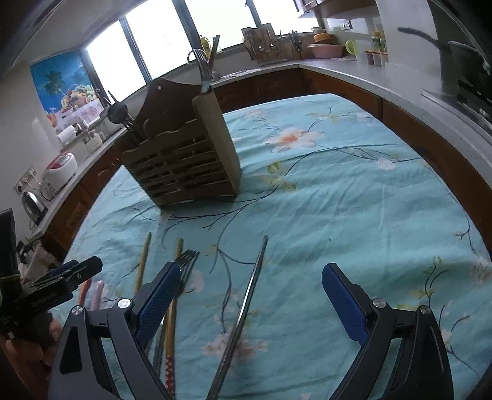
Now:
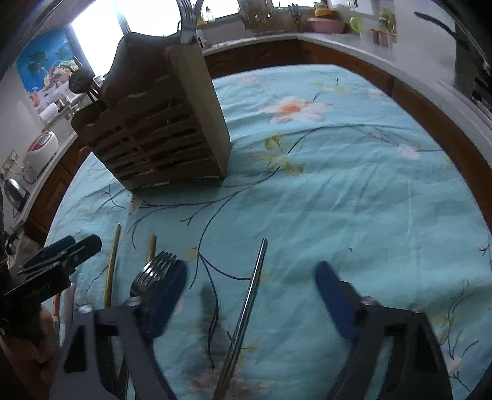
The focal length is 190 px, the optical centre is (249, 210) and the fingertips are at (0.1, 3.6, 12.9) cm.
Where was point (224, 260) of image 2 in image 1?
[237, 252]
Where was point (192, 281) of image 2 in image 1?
[212, 268]
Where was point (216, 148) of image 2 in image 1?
[230, 172]
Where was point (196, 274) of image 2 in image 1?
[215, 263]
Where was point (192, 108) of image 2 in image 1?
[212, 142]
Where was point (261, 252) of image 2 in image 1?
[263, 245]
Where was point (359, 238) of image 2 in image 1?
[338, 232]
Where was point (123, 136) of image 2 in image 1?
[157, 162]
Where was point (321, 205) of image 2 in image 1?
[309, 210]
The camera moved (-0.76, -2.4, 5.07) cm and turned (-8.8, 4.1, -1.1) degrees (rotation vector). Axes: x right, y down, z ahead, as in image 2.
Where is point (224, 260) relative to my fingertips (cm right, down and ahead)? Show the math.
In image 1: (237, 252)
Lens distortion: small
Without the rotation = (237, 252) rotated by (8.8, -4.1, 1.1) degrees = (223, 222)
Shift in y = 222 - 260 = -38 px
Pixels from centre = 222 - 210 = 12 px
Depth = (focal length * move down - pixels from centre * move ahead) / shift = (190 * (-2.4) - 12 * 5.07) / (-38) = (-456 - 60.84) / (-38) = -516.84 / (-38) = 13.6 cm
Right of the camera = (x - centre x) * depth / focal length = (224 - 249) * 13.6 / 190 = -1.8 cm
Down from the camera = (y - centre y) * depth / focal length = (260 - 210) * 13.6 / 190 = 3.6 cm
Offset = (right, down, depth) - fingertips = (-1.8, 3.6, 13.6) - (0.1, 3.6, 12.9) = (-1.9, 0.0, 0.7) cm
Would the fingertips close on that exact spot? maybe
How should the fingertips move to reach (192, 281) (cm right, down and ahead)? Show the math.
In image 1: (212, 268)
Lens distortion: small
Without the rotation = (212, 268) rotated by (8.8, -4.1, 1.1) degrees = (198, 237)
Shift in y = 237 - 281 = -44 px
Pixels from centre = 237 - 210 = 27 px
Depth = (focal length * move down - pixels from centre * move ahead) / shift = (190 * (-2.4) - 27 * 5.07) / (-44) = (-456 - 136.89) / (-44) = -592.89 / (-44) = 13.5 cm
Right of the camera ≈ -4.4 cm
Down from the camera ≈ 5.5 cm
Offset = (right, down, depth) - fingertips = (-4.4, 5.5, 13.5) - (0.1, 3.6, 12.9) = (-4.5, 1.9, 0.6) cm
Would the fingertips close on that exact spot? no
